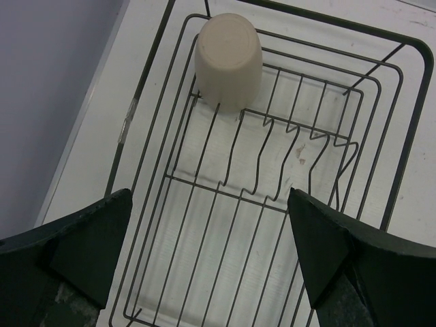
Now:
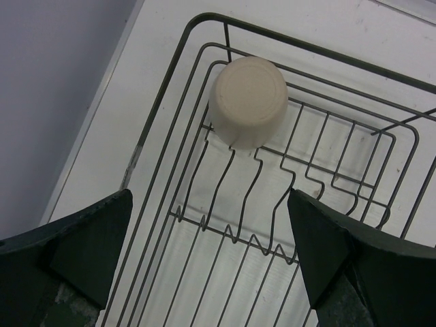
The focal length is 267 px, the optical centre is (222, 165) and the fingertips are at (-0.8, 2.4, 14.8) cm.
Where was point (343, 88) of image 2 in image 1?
[312, 46]
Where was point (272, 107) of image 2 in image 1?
[247, 52]
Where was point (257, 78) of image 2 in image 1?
[232, 29]
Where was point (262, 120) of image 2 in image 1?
[239, 64]
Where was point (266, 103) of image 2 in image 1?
[241, 50]
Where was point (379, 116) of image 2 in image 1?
[345, 71]
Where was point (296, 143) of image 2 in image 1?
[276, 106]
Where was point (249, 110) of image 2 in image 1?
[228, 56]
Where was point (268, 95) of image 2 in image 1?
[243, 42]
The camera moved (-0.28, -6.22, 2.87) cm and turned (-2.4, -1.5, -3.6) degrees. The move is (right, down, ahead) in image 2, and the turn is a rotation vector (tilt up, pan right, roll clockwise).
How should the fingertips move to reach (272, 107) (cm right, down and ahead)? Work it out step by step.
In image 1: (247, 52)
Lens distortion: small
Without the rotation = (247, 52) rotated by (2.4, 1.5, 3.6) degrees = (262, 40)
Disparity in y = 40 - 107 = -67 px
Pixels from centre = 40 - 165 = -125 px
Depth = (focal length * move down - pixels from centre * move ahead) / disparity = (267 * (-6.22) - (-125) * 2.87) / (-67) = (-1660.74 - (-358.75)) / (-67) = -1301.99 / (-67) = 19.4 cm
Right of the camera = (x - centre x) * depth / focal length = (272 - 222) * 19.4 / 267 = 3.6 cm
Down from the camera = (y - centre y) * depth / focal length = (107 - 165) * 19.4 / 267 = -4.2 cm
From the fingertips = (right, down, depth) - fingertips = (3.6, -4.2, 19.4) - (-0.8, 2.4, 14.8) = (4.4, -6.6, 4.6) cm
Would closing now pinch that exact spot? no
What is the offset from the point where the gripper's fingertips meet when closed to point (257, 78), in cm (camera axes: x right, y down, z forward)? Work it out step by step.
In image 1: (232, 29)
Lens distortion: small
Without the rotation = (232, 29) rotated by (2.4, 1.5, 3.6) degrees = (248, 15)
Disparity in y = 15 - 78 = -63 px
Pixels from centre = 15 - 165 = -150 px
Depth = (focal length * move down - pixels from centre * move ahead) / disparity = (267 * (-6.22) - (-150) * 2.87) / (-63) = (-1660.74 - (-430.5)) / (-63) = -1230.24 / (-63) = 19.5 cm
Right of the camera = (x - centre x) * depth / focal length = (257 - 222) * 19.5 / 267 = 2.6 cm
Down from the camera = (y - centre y) * depth / focal length = (78 - 165) * 19.5 / 267 = -6.4 cm
From the fingertips = (right, down, depth) - fingertips = (2.6, -6.4, 19.5) - (-0.8, 2.4, 14.8) = (3.4, -8.8, 4.7) cm
Would closing now pinch that exact spot? no
